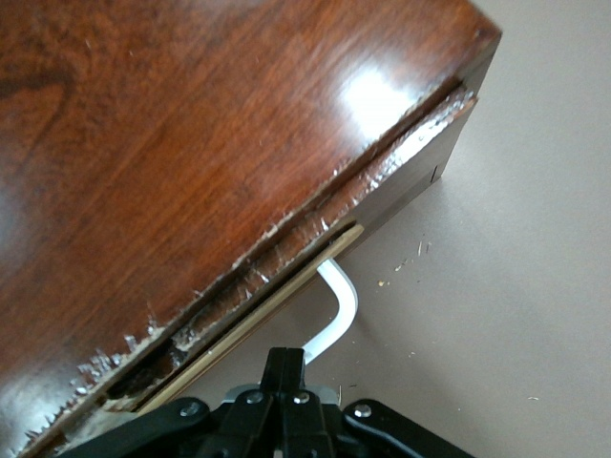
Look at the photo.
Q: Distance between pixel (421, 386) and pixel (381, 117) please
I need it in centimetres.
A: 26.0
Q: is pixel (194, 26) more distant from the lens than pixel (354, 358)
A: No
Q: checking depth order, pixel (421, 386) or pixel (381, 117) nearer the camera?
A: pixel (381, 117)
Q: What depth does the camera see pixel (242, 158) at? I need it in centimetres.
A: 12.1
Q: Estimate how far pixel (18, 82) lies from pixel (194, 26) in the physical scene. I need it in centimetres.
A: 7.9
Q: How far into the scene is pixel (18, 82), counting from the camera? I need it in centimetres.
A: 14.7
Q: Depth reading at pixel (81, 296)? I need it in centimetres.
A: 13.4
